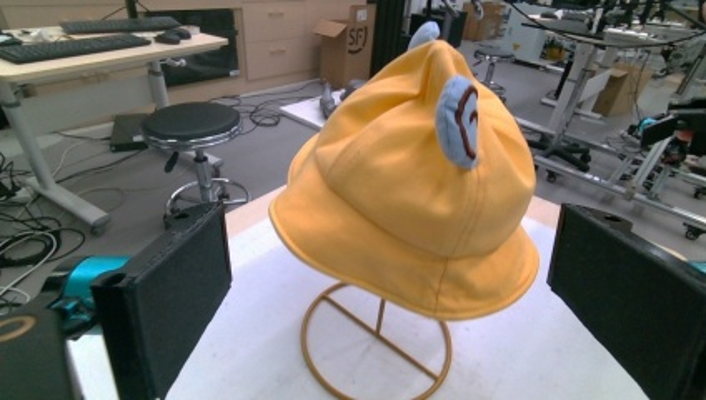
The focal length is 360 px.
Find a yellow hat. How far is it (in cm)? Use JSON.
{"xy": [398, 209], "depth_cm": 20.1}
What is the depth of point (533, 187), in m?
0.215
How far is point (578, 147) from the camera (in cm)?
228.1
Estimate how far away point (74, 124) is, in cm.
155.0
